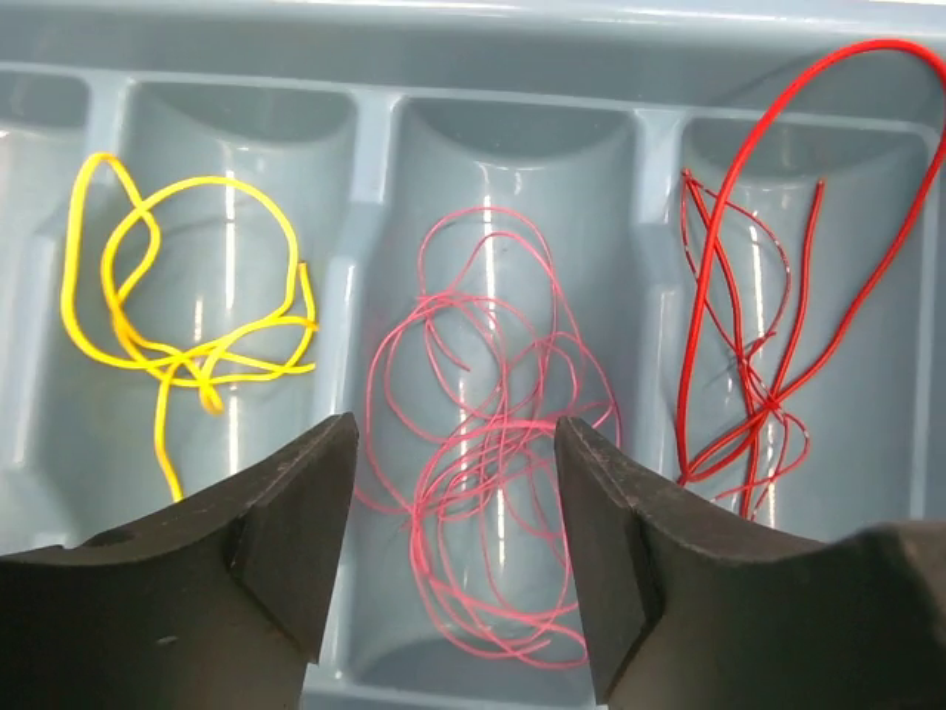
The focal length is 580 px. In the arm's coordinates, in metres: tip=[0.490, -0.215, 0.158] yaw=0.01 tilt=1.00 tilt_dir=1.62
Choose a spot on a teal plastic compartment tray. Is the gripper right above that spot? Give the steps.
Teal plastic compartment tray: pixel (382, 117)
Where the gripper would land: (481, 427)
Gap right in the image ≈ -0.040 m
Gap up in the image ≈ 0.131 m
Image right, in the arm's axes = (cos(yaw), sin(yaw)) = (cos(0.01), sin(0.01)) = (1.000, 0.010)
Image up, in the arm's axes = (-sin(yaw), cos(yaw)) = (-0.010, 1.000)
Move = gap right × image right + gap up × image up = -0.040 × (1.000, 0.010) + 0.131 × (-0.010, 1.000) = (-0.041, 0.131) m
Goal = tip + move = (0.490, -0.215) + (-0.041, 0.131) = (0.449, -0.084) m
Distance to move = √((-0.041)² + 0.131²) = 0.137 m
Lined up (within 0.02 m)? 0.137 ≥ 0.02, so no
